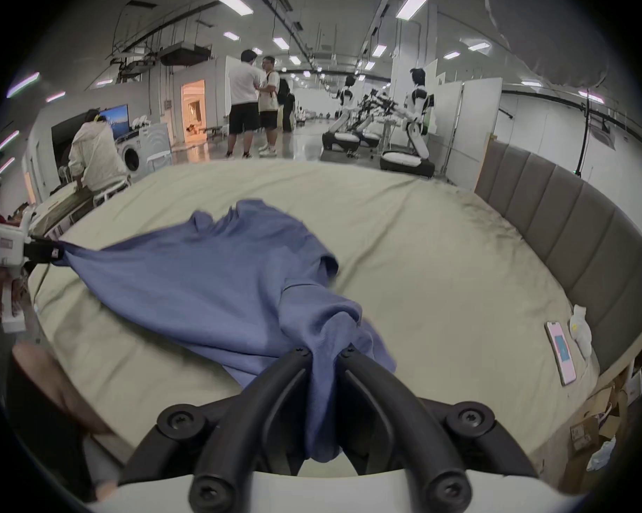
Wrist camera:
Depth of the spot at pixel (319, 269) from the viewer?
about 25 cm

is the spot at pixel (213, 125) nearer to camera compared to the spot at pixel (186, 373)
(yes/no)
no

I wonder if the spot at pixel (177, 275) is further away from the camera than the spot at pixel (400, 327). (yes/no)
no

